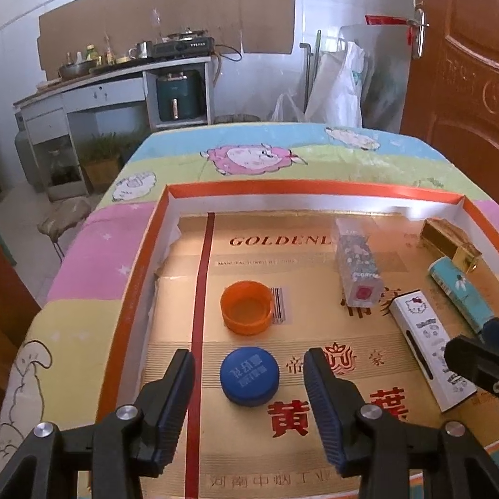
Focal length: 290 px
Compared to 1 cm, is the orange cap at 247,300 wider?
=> Yes
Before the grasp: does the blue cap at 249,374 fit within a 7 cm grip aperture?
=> Yes
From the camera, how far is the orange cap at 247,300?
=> Measured from the camera, the orange cap at 247,300 is 17.0 cm away.
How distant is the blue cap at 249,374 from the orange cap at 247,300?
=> Measured point to point, the orange cap at 247,300 and the blue cap at 249,374 are 4.8 cm apart.
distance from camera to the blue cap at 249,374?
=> The blue cap at 249,374 sits 13.4 cm from the camera.
